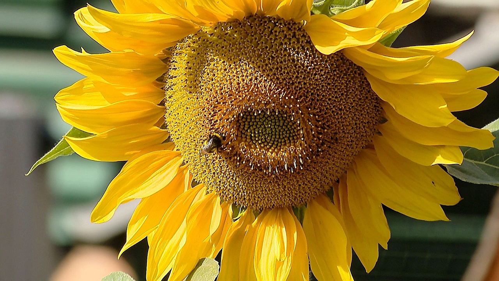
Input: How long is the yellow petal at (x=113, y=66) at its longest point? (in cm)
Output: 7.5
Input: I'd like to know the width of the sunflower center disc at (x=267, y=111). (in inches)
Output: 5.7
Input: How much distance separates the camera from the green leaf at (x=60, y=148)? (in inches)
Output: 20.7
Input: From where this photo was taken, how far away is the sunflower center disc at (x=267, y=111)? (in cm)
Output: 50.1
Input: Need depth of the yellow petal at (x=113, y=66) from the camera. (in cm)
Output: 50.1
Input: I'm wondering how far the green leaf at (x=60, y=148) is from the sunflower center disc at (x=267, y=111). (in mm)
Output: 152
